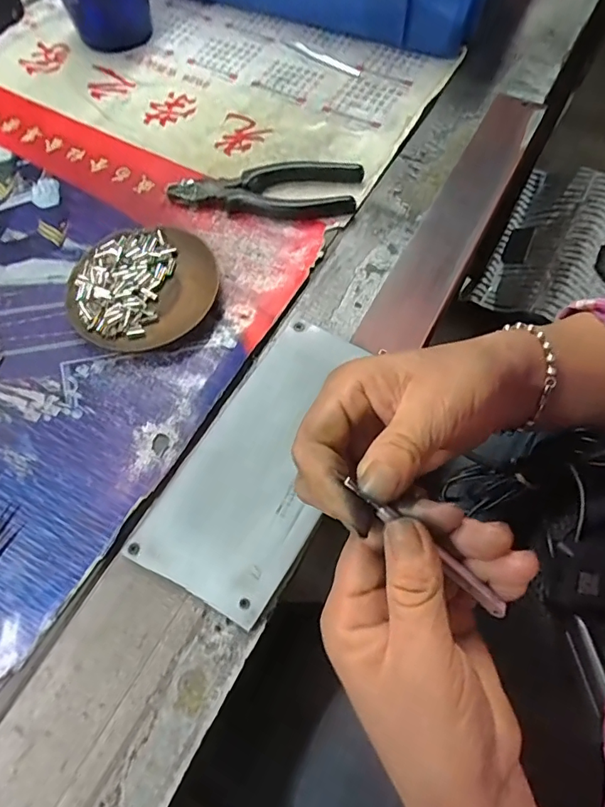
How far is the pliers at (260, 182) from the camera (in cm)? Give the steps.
Opposite edges: (172, 183), (360, 182)
Real size across the view ≈ 16.3 cm
Size in the image = √((360 − 172)² + (183 − 182)²) = 188 px
Focal length ≈ 490 px
Depth = focal length × real size / size in the image = 490 × 16.3 / 188 = 42.5 cm
